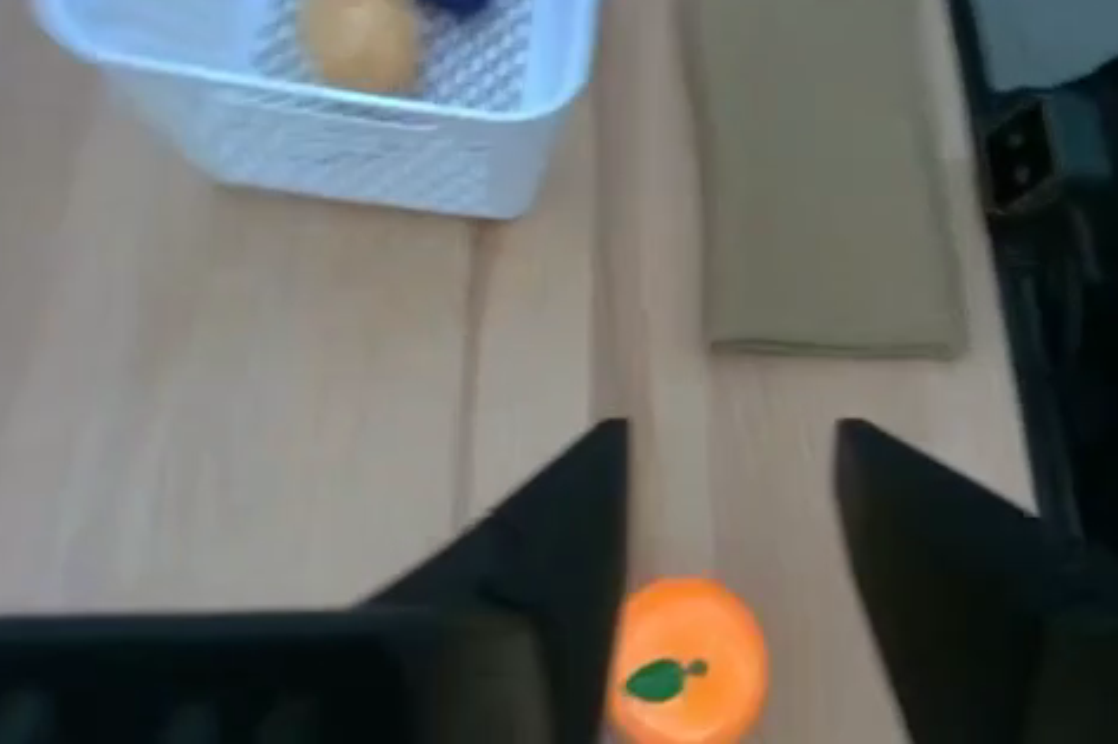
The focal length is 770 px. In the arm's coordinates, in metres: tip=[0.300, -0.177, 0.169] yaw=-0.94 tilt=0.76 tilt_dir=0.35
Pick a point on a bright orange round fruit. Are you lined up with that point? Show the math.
Bright orange round fruit: pixel (689, 683)
Going straight down, the gripper lands at: (572, 561)
Error right in the image: about 0.034 m
Error up in the image: about -0.038 m
Image right, in the arm's axes = (cos(yaw), sin(yaw)) = (cos(-0.94), sin(-0.94)) = (0.590, -0.808)
Image up, in the arm's axes = (-sin(yaw), cos(yaw)) = (0.808, 0.590)
Move = error right * image right + error up * image up = 0.034 * (0.590, -0.808) + (-0.038) * (0.808, 0.590) = (-0.011, -0.050) m
New position = tip + move = (0.300, -0.177) + (-0.011, -0.050) = (0.289, -0.227) m
Length of the move = sqrt((-0.011)^2 + (-0.050)^2) = 0.051 m
Lined up (within 0.02 m)? 0.051 >= 0.02, so no
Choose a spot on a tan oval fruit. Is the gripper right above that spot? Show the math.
Tan oval fruit: pixel (358, 15)
Going straight down, the gripper lands at: (572, 561)
Error right in the image: about -0.095 m
Error up in the image: about 0.189 m
Image right, in the arm's axes = (cos(yaw), sin(yaw)) = (cos(-0.94), sin(-0.94)) = (0.590, -0.808)
Image up, in the arm's axes = (-sin(yaw), cos(yaw)) = (0.808, 0.590)
Move = error right * image right + error up * image up = -0.095 * (0.590, -0.808) + 0.189 * (0.808, 0.590) = (0.097, 0.188) m
New position = tip + move = (0.300, -0.177) + (0.097, 0.188) = (0.397, 0.011) m
Length of the move = sqrt(0.097^2 + 0.188^2) = 0.212 m
Lined up (within 0.02 m)? 0.212 >= 0.02, so no
